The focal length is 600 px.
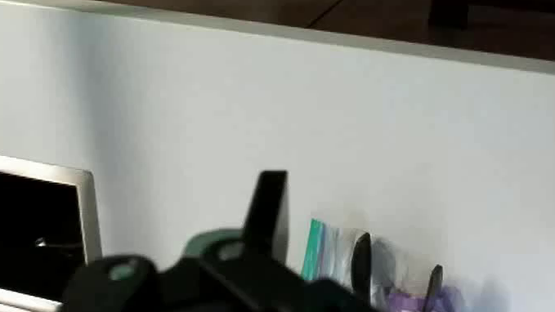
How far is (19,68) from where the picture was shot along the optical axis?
555mm

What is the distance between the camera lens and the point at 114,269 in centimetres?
11.0

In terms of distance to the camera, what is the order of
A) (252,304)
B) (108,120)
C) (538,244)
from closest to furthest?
(252,304), (538,244), (108,120)

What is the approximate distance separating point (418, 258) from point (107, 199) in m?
0.296

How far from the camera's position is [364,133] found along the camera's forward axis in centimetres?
47.4

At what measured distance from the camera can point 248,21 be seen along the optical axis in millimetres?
500

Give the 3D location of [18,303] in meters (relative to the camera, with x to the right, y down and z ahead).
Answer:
(-0.276, 0.158, 0.683)

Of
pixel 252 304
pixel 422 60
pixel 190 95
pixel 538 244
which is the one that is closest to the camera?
pixel 252 304

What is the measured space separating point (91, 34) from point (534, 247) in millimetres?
405

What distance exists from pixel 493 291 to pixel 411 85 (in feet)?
0.640

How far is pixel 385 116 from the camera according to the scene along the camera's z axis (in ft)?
1.517

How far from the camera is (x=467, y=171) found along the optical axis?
46.0 cm

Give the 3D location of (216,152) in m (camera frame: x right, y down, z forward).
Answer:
(-0.052, -0.003, 0.526)

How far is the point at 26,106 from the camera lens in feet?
1.876

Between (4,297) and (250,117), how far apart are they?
0.377 meters

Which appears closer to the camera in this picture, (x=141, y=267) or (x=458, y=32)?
(x=141, y=267)

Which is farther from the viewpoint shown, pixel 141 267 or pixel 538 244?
pixel 538 244

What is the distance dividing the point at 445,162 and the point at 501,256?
0.313 ft

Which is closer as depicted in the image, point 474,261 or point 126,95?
point 474,261

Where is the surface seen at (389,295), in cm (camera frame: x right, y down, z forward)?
(9.9, 12.3, 52.8)

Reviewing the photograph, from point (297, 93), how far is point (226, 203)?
5.11 inches

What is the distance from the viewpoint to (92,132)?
560mm

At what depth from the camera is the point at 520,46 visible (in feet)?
1.475
